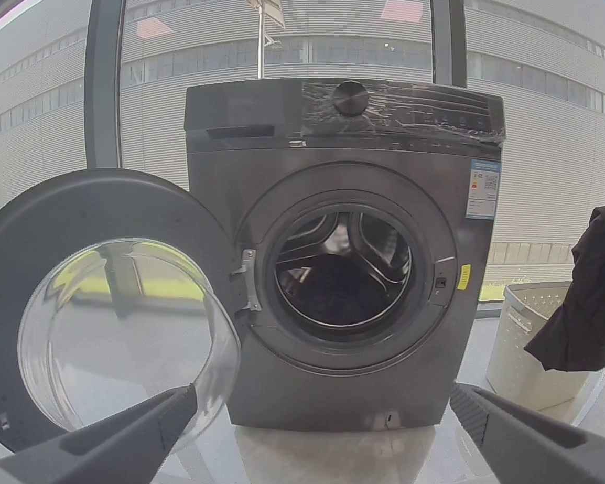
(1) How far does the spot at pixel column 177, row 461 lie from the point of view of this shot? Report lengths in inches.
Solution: About 21.6 inches
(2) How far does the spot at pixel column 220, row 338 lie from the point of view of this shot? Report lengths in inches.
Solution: About 14.6 inches
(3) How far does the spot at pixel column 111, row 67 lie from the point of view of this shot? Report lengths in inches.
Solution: About 38.5 inches
